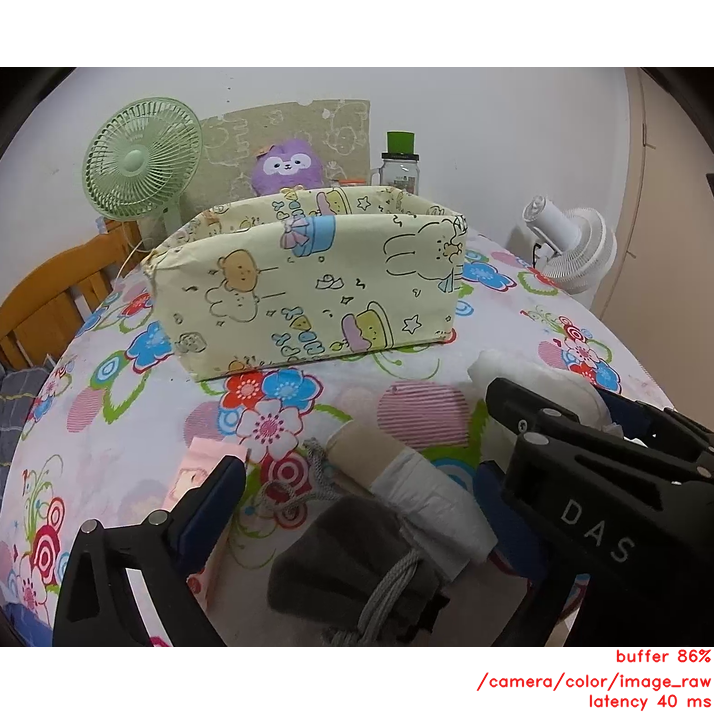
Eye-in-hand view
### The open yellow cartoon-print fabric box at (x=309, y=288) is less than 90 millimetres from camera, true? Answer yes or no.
no

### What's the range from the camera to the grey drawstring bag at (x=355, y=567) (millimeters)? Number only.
70

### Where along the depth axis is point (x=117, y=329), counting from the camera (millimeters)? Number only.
258

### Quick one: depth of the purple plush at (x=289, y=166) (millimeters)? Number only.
429

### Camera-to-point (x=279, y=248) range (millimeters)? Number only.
133

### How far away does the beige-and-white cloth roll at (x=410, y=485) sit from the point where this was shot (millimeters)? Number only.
113

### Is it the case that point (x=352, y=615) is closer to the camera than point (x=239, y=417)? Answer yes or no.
yes

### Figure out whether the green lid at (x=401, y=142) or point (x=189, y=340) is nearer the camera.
point (x=189, y=340)

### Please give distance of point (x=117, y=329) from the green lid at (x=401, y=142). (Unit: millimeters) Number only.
543

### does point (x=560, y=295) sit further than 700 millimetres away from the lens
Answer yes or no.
no

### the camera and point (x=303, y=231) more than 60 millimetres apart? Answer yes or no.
yes

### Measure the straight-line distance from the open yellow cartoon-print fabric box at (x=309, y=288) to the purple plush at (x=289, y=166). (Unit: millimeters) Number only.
433

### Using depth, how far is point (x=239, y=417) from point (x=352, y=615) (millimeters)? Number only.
130

